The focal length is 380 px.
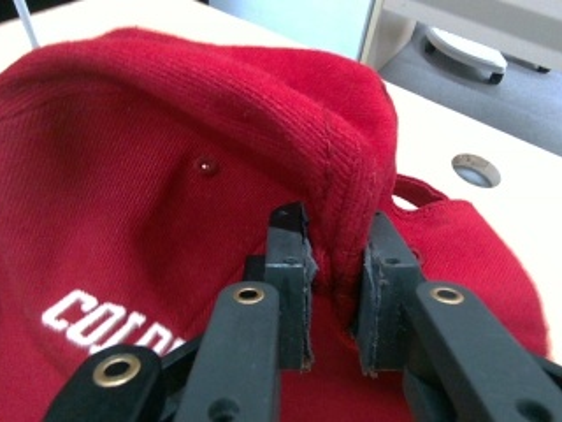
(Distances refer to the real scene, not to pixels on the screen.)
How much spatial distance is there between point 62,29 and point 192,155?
0.463m

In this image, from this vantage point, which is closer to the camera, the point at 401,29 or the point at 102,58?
the point at 102,58

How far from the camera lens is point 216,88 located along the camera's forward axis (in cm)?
8.7

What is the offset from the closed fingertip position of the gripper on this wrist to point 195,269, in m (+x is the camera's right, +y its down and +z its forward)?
(-0.042, 0.015, 0.026)

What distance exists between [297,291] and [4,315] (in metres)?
0.118

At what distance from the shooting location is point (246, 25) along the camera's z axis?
0.533m

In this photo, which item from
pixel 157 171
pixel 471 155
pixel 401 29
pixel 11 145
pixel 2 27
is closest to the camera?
pixel 11 145

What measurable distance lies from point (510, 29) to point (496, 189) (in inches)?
43.72

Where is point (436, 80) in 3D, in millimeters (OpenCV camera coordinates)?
(670, -564, 1621)

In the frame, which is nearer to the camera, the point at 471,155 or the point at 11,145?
the point at 11,145

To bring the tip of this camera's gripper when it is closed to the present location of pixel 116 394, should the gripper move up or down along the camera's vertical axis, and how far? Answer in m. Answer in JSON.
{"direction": "down", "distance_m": 0.019}

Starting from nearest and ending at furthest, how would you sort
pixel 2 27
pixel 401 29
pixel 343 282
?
pixel 343 282, pixel 2 27, pixel 401 29

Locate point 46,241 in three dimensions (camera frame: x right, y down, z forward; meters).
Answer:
(-0.076, 0.010, 0.125)

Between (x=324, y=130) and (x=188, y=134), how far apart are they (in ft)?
0.210

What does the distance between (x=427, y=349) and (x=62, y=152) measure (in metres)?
0.115

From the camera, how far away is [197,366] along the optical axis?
0.178ft

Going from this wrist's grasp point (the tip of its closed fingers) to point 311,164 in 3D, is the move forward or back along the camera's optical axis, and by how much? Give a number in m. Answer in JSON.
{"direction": "back", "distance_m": 0.031}

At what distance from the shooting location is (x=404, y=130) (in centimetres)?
40.2

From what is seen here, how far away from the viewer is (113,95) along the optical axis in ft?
0.385

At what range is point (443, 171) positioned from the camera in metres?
0.364

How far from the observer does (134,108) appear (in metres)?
0.122

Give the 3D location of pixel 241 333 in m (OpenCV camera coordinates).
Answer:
(-0.006, 0.019, 0.061)

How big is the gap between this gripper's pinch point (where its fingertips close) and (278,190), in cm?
2.3

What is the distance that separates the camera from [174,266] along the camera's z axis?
0.139 meters

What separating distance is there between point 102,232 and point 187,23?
1.550 ft

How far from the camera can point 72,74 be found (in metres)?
0.104

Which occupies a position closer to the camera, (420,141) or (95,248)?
(95,248)
